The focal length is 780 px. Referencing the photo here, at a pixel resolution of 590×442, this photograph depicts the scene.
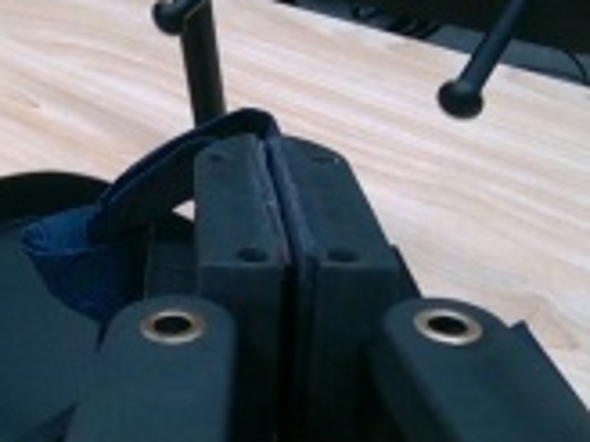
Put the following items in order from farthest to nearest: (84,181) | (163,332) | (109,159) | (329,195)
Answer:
1. (109,159)
2. (84,181)
3. (329,195)
4. (163,332)

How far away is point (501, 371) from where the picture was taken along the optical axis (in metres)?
0.07

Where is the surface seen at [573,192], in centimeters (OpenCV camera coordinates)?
(13.0, -1.4, 38.9)

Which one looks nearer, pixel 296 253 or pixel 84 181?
pixel 296 253

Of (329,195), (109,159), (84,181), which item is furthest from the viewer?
(109,159)

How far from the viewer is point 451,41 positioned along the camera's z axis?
165.5cm

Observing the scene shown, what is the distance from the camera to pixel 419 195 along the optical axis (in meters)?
0.39

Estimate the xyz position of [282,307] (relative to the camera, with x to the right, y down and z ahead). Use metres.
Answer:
(-0.002, 0.009, 0.085)

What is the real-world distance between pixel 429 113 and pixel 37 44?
0.28 m

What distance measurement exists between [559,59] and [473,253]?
4.441 ft

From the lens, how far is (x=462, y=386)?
67 mm

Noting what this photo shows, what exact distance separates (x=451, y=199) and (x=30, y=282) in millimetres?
205

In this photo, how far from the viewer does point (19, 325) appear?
34.0 centimetres

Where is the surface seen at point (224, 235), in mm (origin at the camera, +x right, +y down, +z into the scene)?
(-8, 2, 87)

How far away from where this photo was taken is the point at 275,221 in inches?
3.65

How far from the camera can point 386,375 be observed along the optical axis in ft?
0.24

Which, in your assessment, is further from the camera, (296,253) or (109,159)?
(109,159)

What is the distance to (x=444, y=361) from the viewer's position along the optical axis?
7.0 cm

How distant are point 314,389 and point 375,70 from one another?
1.338ft

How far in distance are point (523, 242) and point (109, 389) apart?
1.067 feet

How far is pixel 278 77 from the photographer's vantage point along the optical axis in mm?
475

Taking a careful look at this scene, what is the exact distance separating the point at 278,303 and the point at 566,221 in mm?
319

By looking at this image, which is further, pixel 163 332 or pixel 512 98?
pixel 512 98
